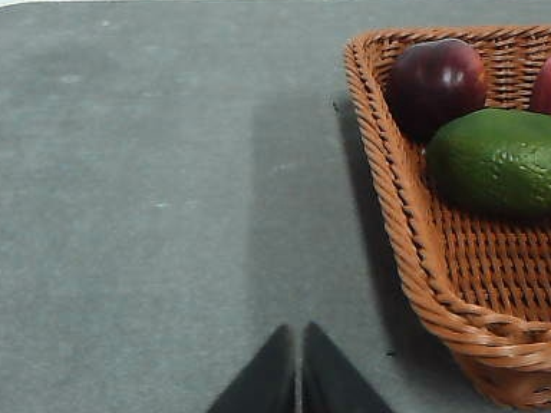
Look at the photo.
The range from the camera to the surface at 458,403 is 10.0 in.
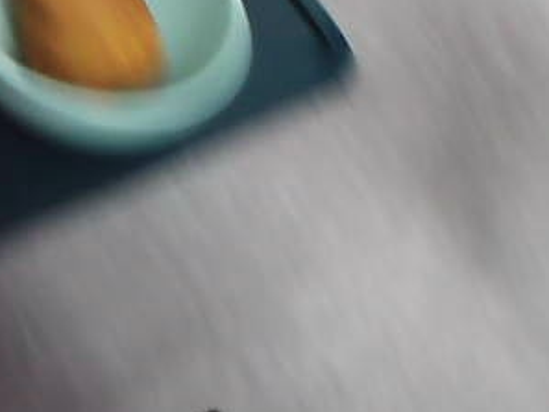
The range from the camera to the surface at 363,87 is 18.5 in.
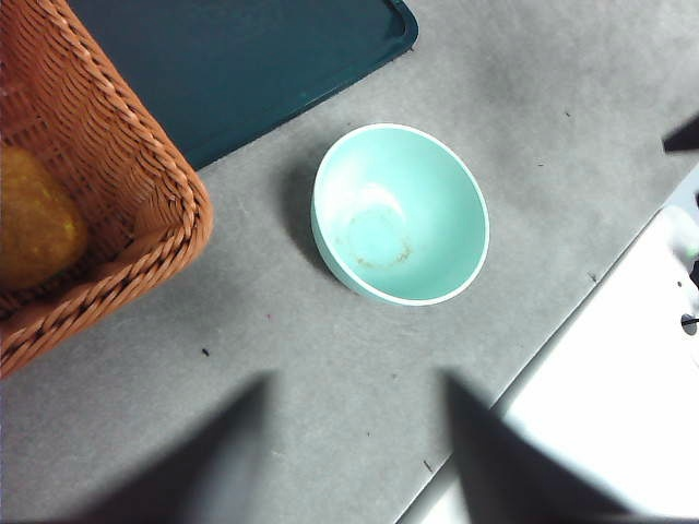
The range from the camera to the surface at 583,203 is 17.6 in.
